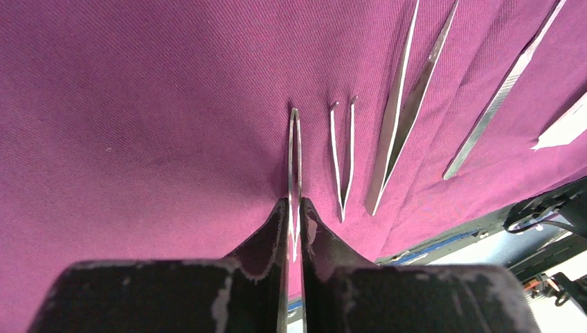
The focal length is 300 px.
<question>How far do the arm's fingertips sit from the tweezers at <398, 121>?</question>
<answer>roughly 64 millimetres</answer>
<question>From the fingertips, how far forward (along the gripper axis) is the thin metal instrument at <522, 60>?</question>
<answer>roughly 50 millimetres</answer>
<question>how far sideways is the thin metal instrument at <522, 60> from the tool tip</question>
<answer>111 millimetres to the right</answer>
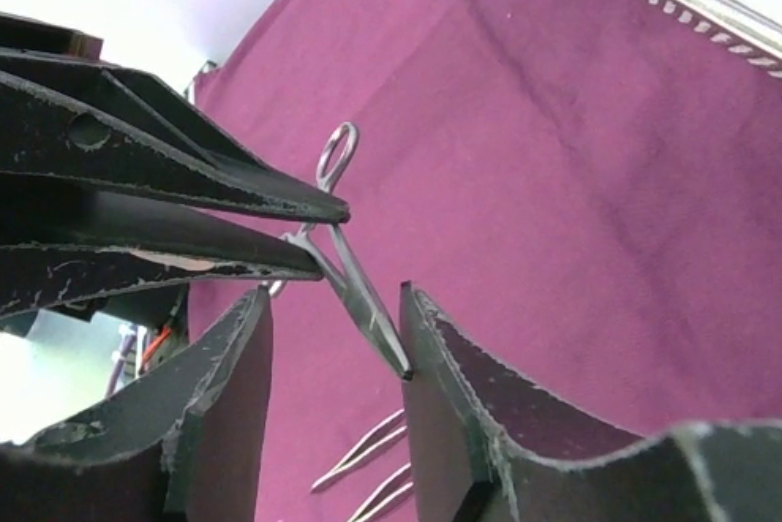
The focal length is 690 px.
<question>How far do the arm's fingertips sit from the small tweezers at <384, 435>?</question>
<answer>roughly 198 millimetres</answer>
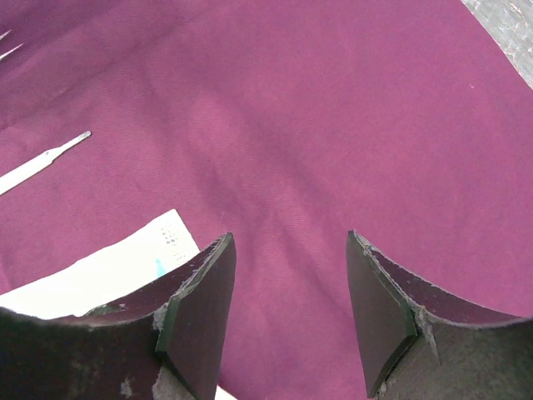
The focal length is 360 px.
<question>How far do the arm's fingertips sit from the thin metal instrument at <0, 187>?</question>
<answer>roughly 225 millimetres</answer>
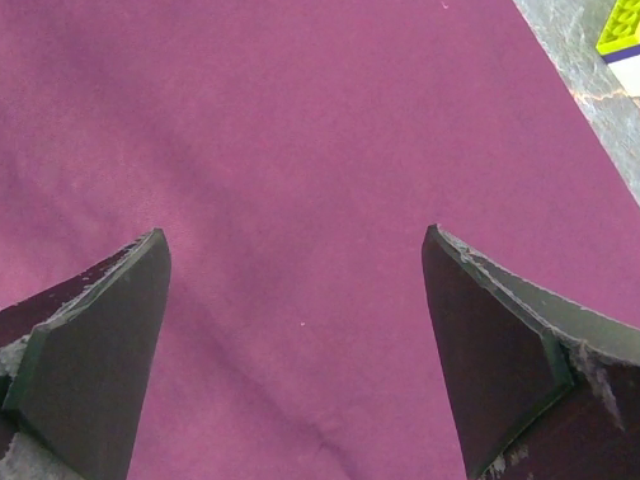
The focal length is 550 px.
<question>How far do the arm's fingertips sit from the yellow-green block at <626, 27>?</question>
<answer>roughly 401 millimetres</answer>
